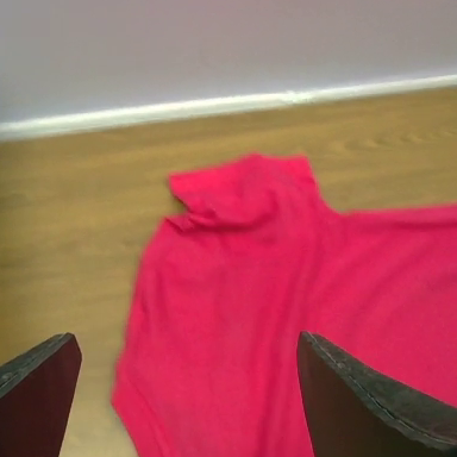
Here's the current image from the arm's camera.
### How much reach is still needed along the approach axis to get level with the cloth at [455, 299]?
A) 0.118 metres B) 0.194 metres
B) 0.194 metres

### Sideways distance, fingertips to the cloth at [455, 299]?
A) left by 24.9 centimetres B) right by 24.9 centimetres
B) right by 24.9 centimetres

